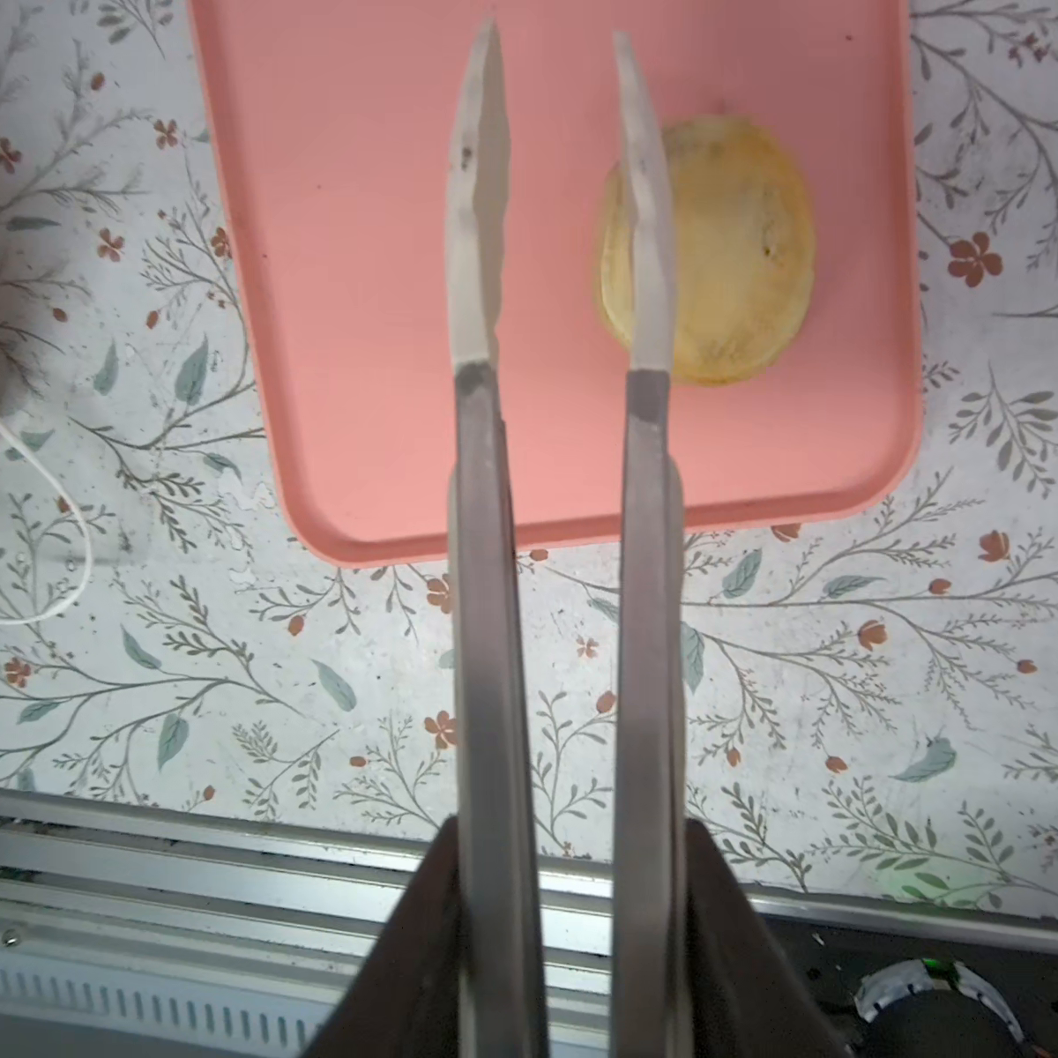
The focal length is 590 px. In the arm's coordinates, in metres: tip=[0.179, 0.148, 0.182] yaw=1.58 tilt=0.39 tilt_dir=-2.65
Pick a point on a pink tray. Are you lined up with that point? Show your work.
Pink tray: pixel (332, 82)
Going straight down, the gripper lands at: (571, 853)
Gap right in the image ≈ -0.129 m
Gap up in the image ≈ 0.199 m
Image right, in the arm's axes = (cos(yaw), sin(yaw)) = (cos(1.58), sin(1.58)) = (-0.009, 1.000)
Image up, in the arm's axes = (-sin(yaw), cos(yaw)) = (-1.000, -0.009)
Move = gap right × image right + gap up × image up = -0.129 × (-0.009, 1.000) + 0.199 × (-1.000, -0.009) = (-0.198, -0.131) m
Target = tip + move = (0.179, 0.148) + (-0.198, -0.131) = (-0.019, 0.017) m
Length of the move = √((-0.198)² + (-0.131)²) = 0.237 m
Lined up (within 0.02 m)? 0.237 ≥ 0.02, so no
